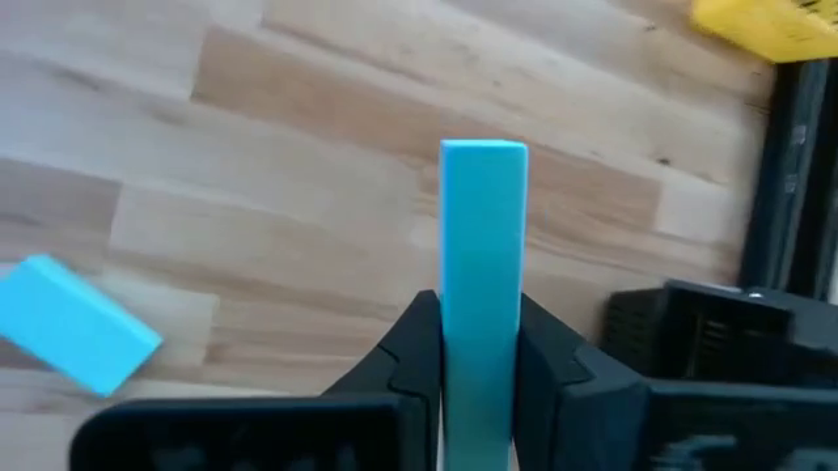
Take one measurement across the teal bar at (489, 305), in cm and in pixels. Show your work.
True size ≈ 1.5 cm
Endpoints: (440, 305), (520, 305)
Size in the image = 520 - 440 = 80 px
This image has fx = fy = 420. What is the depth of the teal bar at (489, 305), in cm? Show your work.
Distance = focal length * true size / size in the image = 420 * 1.5 / 80 = 7.9 cm
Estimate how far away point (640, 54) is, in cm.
28.4
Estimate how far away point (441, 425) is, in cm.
8.3
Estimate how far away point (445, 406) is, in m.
0.081
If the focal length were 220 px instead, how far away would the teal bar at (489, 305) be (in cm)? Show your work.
Distance = focal length * true size / size in the image = 220 * 1.5 / 80 = 4.1 cm
